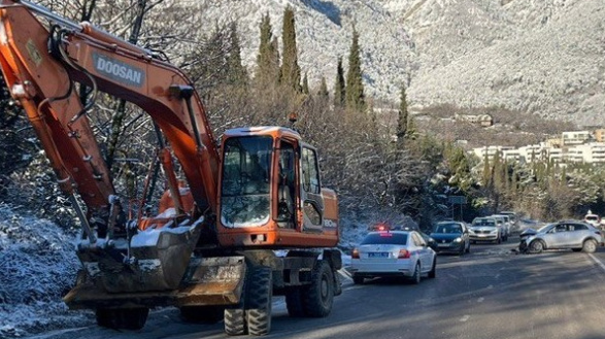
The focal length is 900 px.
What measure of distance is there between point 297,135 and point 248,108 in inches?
719

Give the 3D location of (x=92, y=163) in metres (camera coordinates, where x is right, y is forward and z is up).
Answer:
(-2.68, 11.47, 0.08)

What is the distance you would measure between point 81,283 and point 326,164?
2696cm

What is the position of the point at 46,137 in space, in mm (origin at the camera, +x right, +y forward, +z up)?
(-3094, 10902, 387)

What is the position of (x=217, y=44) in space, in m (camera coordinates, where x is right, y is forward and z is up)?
(-1.96, 20.84, 2.89)

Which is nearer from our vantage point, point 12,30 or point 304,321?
point 12,30

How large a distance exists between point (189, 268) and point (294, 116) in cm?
453

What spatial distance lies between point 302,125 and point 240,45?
12.3m

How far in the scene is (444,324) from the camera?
15139mm

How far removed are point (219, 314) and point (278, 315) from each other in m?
1.30

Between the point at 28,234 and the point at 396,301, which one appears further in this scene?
the point at 396,301

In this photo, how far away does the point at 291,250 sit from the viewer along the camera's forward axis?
1535 centimetres

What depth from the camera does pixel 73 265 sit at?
16968mm

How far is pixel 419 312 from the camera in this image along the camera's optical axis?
1707cm

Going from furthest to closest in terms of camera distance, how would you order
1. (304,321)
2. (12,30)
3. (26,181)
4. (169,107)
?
(26,181)
(304,321)
(169,107)
(12,30)

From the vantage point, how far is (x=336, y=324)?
50.3 feet

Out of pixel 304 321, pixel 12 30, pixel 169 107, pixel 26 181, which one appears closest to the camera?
pixel 12 30

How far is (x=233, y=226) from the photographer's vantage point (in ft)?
46.4

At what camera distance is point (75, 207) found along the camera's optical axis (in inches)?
440

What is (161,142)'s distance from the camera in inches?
543

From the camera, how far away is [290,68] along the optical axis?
4661 centimetres

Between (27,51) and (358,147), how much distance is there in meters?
38.2

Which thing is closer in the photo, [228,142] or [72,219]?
[228,142]
